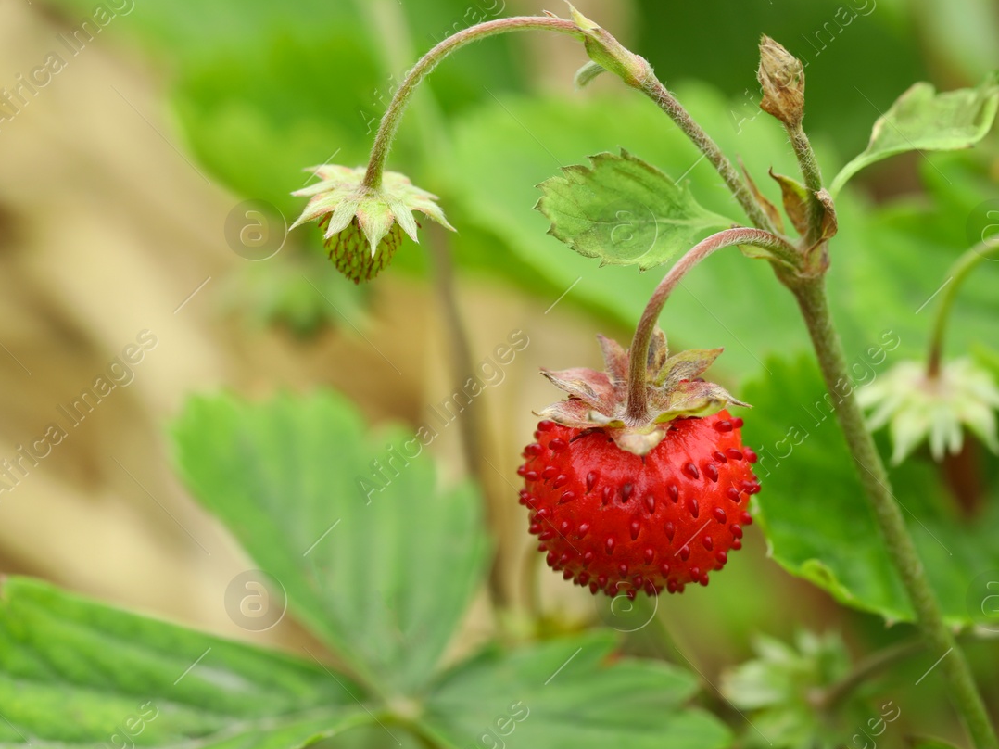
[INFO] point (920, 378) z distance from camera (cm): 13
[INFO] Euclidean the small green leaflet seen at (90, 712)–point (221, 720) (cm): 1
[INFO] measured depth of the ripe strawberry fruit (cm): 11
[INFO] closer to camera (the small green leaflet seen at (90, 712) vs the reddish stem seen at (663, 301)): reddish stem
